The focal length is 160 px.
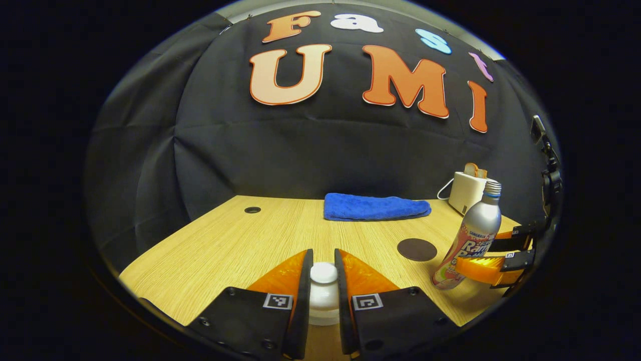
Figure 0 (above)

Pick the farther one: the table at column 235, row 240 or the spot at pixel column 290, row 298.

table at column 235, row 240

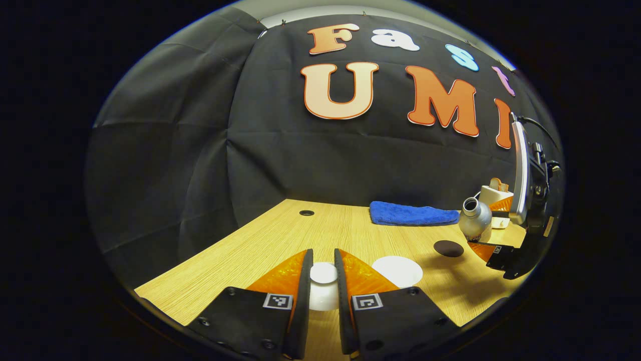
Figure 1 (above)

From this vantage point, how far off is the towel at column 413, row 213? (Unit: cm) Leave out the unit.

53.7

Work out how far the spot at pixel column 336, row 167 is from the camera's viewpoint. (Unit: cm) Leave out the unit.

64.3

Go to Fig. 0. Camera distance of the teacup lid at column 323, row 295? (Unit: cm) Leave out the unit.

8.5

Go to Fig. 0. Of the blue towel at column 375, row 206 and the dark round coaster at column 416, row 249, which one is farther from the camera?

blue towel

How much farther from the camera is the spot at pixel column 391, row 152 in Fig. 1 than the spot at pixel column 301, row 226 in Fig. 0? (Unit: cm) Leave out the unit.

15.3

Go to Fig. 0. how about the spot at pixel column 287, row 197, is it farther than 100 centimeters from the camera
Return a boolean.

False

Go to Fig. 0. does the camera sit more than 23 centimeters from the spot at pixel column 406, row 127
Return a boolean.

True

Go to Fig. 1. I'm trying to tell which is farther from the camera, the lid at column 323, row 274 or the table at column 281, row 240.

table

